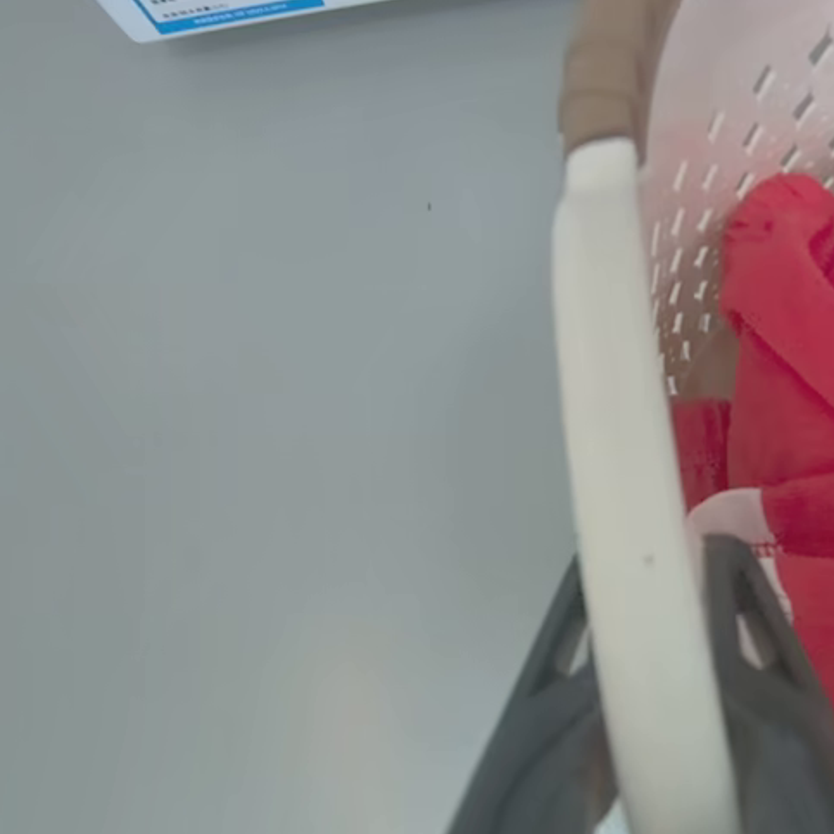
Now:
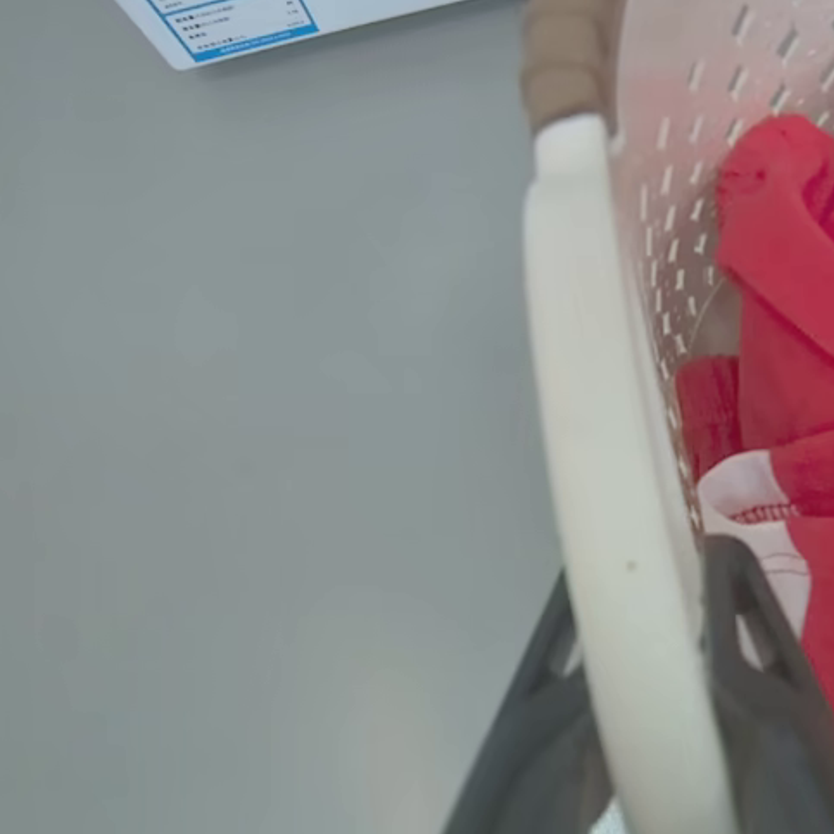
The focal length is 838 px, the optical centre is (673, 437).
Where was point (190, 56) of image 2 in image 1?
[154, 26]
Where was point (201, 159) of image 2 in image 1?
[164, 165]
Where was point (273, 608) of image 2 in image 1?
[214, 784]
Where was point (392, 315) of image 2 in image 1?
[401, 397]
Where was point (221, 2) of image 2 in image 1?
out of view
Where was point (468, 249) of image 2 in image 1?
[508, 315]
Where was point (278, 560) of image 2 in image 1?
[225, 719]
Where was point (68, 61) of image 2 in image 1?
[4, 19]
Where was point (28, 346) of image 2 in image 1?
out of view
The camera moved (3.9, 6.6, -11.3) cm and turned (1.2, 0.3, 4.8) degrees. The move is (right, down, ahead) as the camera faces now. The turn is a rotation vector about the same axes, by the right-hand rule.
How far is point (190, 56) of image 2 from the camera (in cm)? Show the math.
In image 1: (154, 26)
Lens distortion: too large to triangulate
Depth by eye ≈ 43.8 cm
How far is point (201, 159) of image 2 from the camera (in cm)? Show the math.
In image 1: (164, 165)
Lens distortion: small
With the camera's turn undone = (164, 165) rotated by (-1.2, -0.3, -4.8) degrees = (141, 227)
Parallax in y = 227 - 159 = 68 px
Pixels from centre = 227 - 437 = -210 px
Depth = (focal length · move down - pixels from centre · move ahead) / parallax = (838 · 6.6 - (-210) · (-11.3)) / 68 = (5530.8 - 2373) / 68 = 3157.8 / 68 = 46.4 cm
